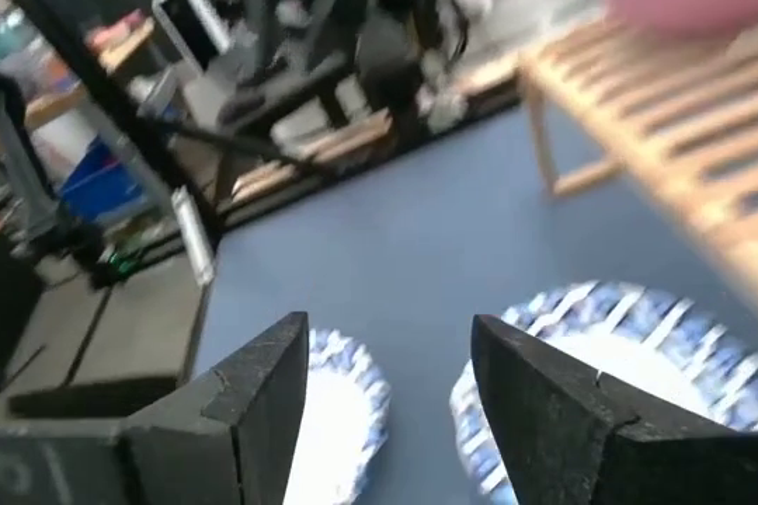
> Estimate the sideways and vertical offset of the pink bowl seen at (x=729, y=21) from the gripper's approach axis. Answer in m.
right: 0.25 metres / up: 0.10 metres
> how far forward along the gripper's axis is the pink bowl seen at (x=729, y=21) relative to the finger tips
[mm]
248 millimetres
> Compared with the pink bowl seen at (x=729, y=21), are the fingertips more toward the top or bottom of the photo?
bottom
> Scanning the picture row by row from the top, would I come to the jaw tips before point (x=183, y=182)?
no
